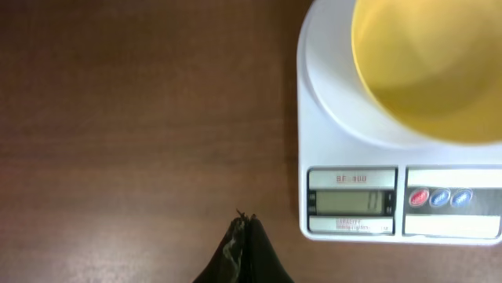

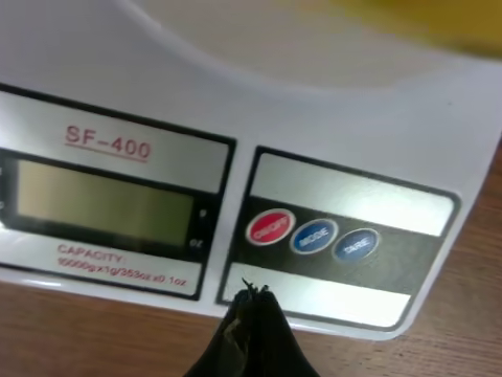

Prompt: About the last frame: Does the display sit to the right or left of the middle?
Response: left

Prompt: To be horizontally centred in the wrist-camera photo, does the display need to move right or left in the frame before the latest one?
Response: left

